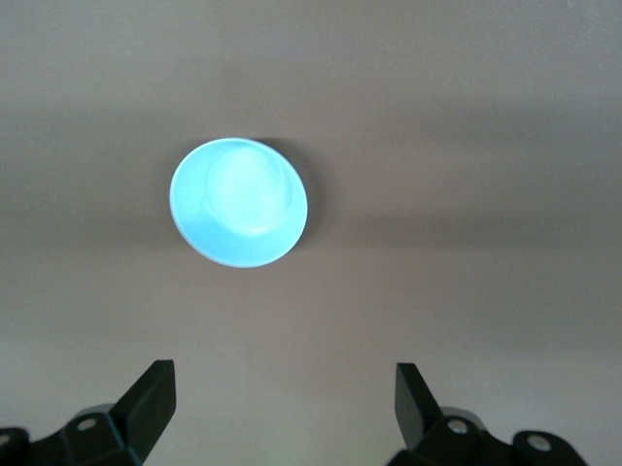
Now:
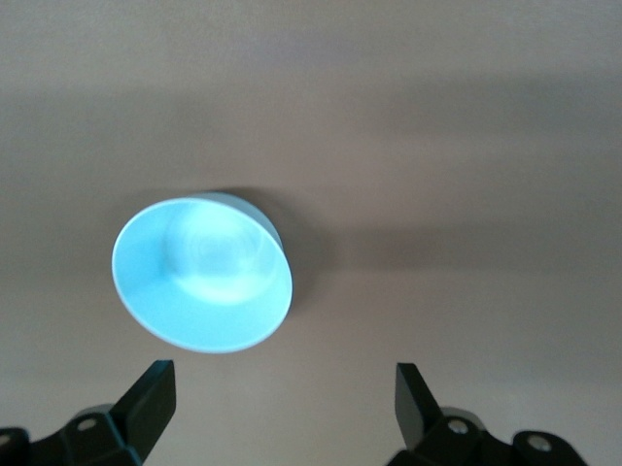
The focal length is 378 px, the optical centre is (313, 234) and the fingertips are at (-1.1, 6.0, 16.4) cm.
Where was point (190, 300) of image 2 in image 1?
[223, 231]
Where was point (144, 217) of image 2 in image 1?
[198, 154]
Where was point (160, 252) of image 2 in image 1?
[202, 190]
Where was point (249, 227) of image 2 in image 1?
[276, 167]
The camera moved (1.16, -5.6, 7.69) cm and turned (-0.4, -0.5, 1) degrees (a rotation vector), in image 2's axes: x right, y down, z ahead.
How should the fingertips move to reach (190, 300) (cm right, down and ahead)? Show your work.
Same point in image 1: (223, 231)
Lens distortion: small
With the camera's turn undone = (223, 231) rotated by (0.4, 0.5, -1) degrees = (226, 230)
Disparity in y = 230 - 300 = -70 px
Pixels from centre = 230 - 234 = -4 px
Depth = (focal length * move down - pixels from centre * move ahead) / disparity = (378 * (-5.6) - (-4) * 7.69) / (-70) = (-2116.8 - (-30.76)) / (-70) = -2086.04 / (-70) = 29.8 cm
Right of the camera = (x - centre x) * depth / focal length = (190 - 313) * 29.8 / 378 = -9.7 cm
Down from the camera = (y - centre y) * depth / focal length = (300 - 234) * 29.8 / 378 = 5.2 cm
Offset = (right, down, depth) - fingertips = (-9.7, 5.2, 29.8) - (-1.1, 6.0, 16.4) = (-8.6, -0.8, 13.4) cm
Between the fingers? no
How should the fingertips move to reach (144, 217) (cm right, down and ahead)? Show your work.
Same point in image 1: (198, 154)
Lens distortion: small
With the camera's turn undone = (198, 154) rotated by (0.4, 0.5, -1) degrees = (200, 153)
Disparity in y = 153 - 217 = -64 px
Pixels from centre = 153 - 234 = -81 px
Depth = (focal length * move down - pixels from centre * move ahead) / disparity = (378 * (-5.6) - (-81) * 7.69) / (-64) = (-2116.8 - (-622.89)) / (-64) = -1493.91 / (-64) = 23.3 cm
Right of the camera = (x - centre x) * depth / focal length = (144 - 313) * 23.3 / 378 = -10.4 cm
Down from the camera = (y - centre y) * depth / focal length = (217 - 234) * 23.3 / 378 = -1.0 cm
Offset = (right, down, depth) - fingertips = (-10.4, -1.0, 23.3) - (-1.1, 6.0, 16.4) = (-9.3, -7.0, 6.9) cm
Between the fingers? no
